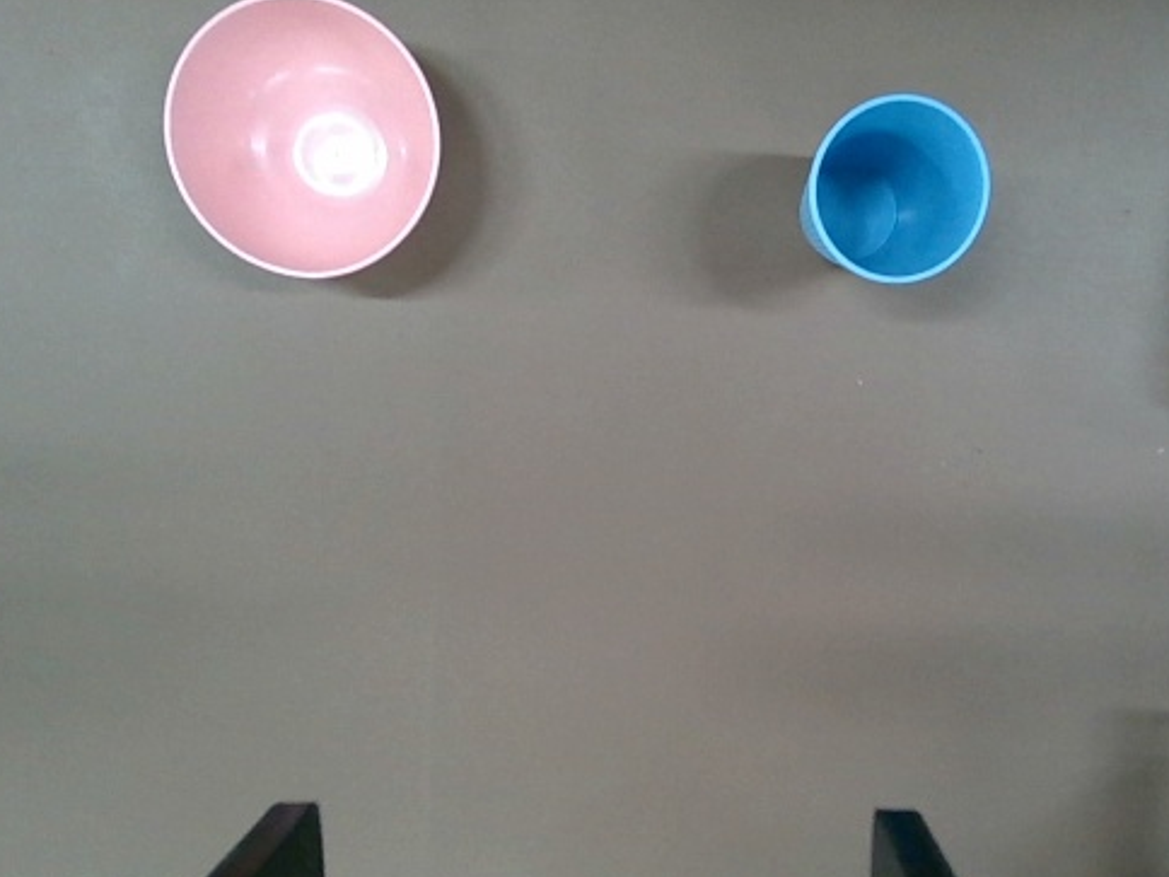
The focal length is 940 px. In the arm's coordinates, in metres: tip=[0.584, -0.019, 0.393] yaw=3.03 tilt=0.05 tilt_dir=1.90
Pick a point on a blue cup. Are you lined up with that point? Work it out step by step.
Blue cup: pixel (894, 201)
Going straight down, the gripper lands at: (627, 481)
Error right in the picture ≈ 0.151 m
Error up in the picture ≈ 0.156 m
Picture right, in the arm's axes = (cos(yaw), sin(yaw)) = (cos(3.03), sin(3.03)) = (-0.994, 0.111)
Picture up, in the arm's axes = (-sin(yaw), cos(yaw)) = (-0.111, -0.994)
Move = error right × picture right + error up × picture up = 0.151 × (-0.994, 0.111) + 0.156 × (-0.111, -0.994) = (-0.167, -0.138) m
Target = tip + move = (0.584, -0.019) + (-0.167, -0.138) = (0.417, -0.157) m
Distance to move = √((-0.167)² + (-0.138)²) = 0.217 m
Lined up (within 0.02 m)? 0.217 ≥ 0.02, so no
